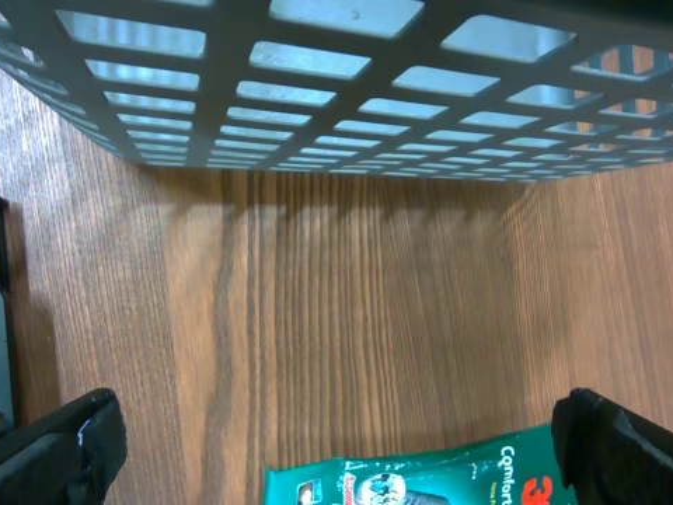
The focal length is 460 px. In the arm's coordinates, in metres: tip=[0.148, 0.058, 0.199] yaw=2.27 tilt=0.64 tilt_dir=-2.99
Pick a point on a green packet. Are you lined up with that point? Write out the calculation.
Green packet: pixel (501, 470)
Going straight down, the gripper lands at: (222, 329)
Gap right in the picture: about 0.206 m
Gap up in the picture: about -0.111 m
Picture right, in the arm's axes = (cos(yaw), sin(yaw)) = (cos(2.27), sin(2.27)) = (-0.644, 0.765)
Picture up, in the arm's axes = (-sin(yaw), cos(yaw)) = (-0.765, -0.644)
Move = gap right * picture right + gap up * picture up = 0.206 * (-0.644, 0.765) + (-0.111) * (-0.765, -0.644) = (-0.048, 0.229) m
Target = tip + move = (0.148, 0.058) + (-0.048, 0.229) = (0.100, 0.287) m
Length of the move = sqrt((-0.048)^2 + 0.229^2) = 0.234 m
Lined up (within 0.02 m)? 0.234 >= 0.02, so no
